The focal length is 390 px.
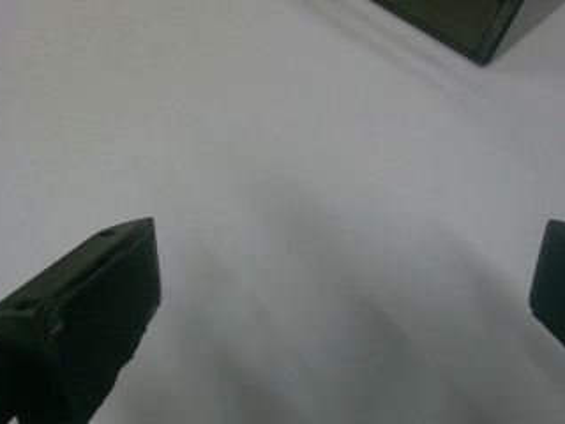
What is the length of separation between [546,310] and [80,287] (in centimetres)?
9.5

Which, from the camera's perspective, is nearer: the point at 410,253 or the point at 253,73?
the point at 410,253

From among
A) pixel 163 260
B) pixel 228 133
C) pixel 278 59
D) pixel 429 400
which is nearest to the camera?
pixel 429 400

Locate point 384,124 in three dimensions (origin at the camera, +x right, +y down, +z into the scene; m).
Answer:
(0.046, -0.039, 0.170)

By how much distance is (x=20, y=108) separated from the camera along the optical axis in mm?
170

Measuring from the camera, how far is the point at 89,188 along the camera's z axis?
15.0 cm

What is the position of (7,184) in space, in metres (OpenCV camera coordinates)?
(-0.104, -0.010, 0.150)

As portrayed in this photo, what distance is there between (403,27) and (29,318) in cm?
21.6

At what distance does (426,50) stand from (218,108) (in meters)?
0.114

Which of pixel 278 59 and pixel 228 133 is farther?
pixel 278 59

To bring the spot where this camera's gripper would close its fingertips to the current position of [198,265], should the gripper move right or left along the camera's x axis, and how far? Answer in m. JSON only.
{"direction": "left", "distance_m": 0.044}

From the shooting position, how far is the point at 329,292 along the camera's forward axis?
0.428 feet

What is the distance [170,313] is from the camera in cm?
12.6

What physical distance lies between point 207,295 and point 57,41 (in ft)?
0.502

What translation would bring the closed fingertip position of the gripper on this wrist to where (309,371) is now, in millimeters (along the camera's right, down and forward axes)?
(-7, 43, 6)

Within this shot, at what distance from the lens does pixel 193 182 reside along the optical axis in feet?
0.500

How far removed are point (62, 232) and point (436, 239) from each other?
0.447 feet

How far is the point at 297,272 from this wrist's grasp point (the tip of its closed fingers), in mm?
29

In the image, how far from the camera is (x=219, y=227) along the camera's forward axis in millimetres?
143

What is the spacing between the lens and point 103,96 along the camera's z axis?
17.5cm

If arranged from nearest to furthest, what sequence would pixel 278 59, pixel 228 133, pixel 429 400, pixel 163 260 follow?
pixel 429 400
pixel 163 260
pixel 228 133
pixel 278 59

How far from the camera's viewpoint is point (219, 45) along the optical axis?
195mm

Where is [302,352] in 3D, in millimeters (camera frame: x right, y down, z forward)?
(7, 44, 121)

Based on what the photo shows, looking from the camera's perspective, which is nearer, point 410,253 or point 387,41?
point 410,253

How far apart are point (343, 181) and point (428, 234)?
0.127 feet

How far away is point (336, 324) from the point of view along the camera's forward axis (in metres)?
0.125

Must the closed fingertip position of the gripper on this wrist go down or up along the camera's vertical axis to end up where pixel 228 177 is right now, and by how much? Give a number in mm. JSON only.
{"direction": "up", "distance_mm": 20}
